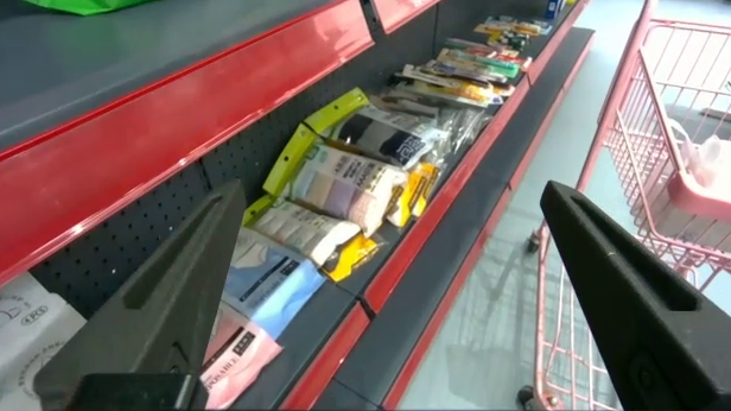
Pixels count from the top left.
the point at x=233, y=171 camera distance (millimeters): 692
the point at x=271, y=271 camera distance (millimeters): 559
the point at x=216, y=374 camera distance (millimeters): 457
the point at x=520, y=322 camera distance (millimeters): 1088
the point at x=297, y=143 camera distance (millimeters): 751
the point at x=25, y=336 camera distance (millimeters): 414
